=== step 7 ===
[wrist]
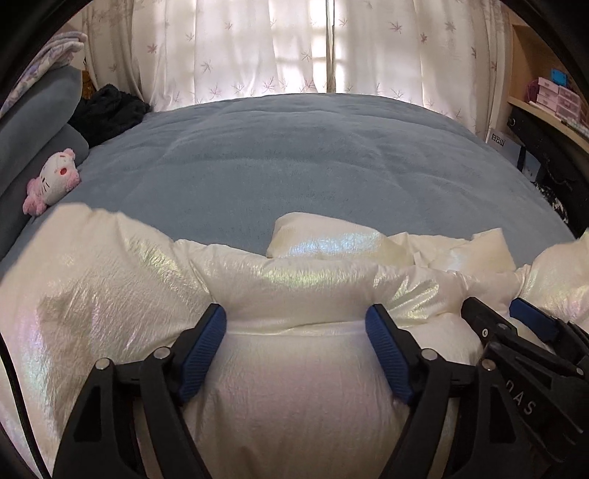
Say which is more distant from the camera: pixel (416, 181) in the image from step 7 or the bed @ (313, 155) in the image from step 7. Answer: It's the bed @ (313, 155) in the image from step 7.
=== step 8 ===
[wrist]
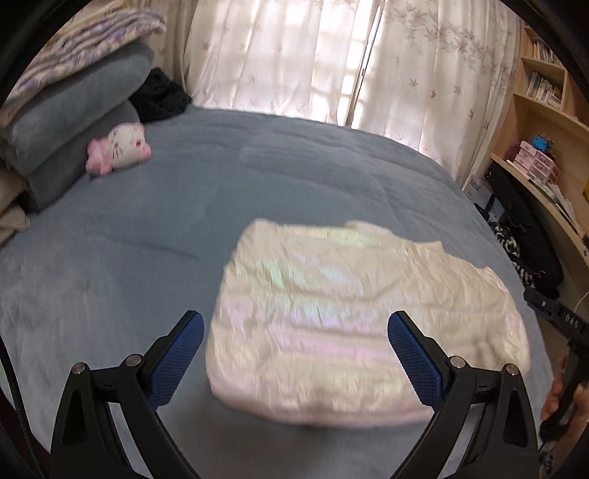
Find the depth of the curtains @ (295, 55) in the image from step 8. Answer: About 85.9cm.
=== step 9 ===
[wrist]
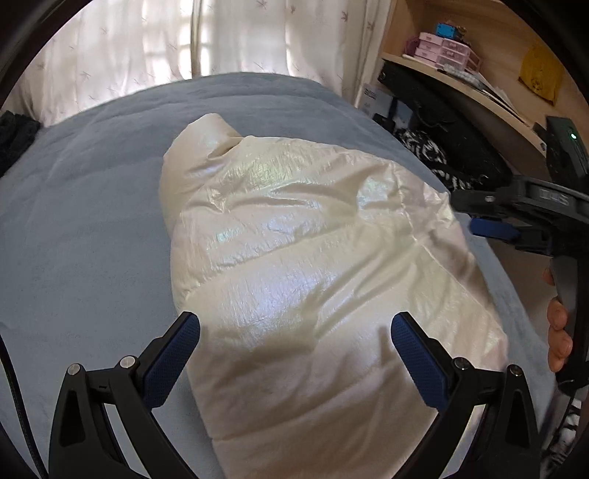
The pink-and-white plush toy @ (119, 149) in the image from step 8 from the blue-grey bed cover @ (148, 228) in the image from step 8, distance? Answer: They're about 33.2cm apart.
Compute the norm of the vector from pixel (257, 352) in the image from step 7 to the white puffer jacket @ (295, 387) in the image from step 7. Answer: Close to 2.5cm.
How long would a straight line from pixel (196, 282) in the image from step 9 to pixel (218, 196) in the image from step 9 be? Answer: ~5.5cm
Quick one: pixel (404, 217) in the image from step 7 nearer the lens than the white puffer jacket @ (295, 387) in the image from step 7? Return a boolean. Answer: False
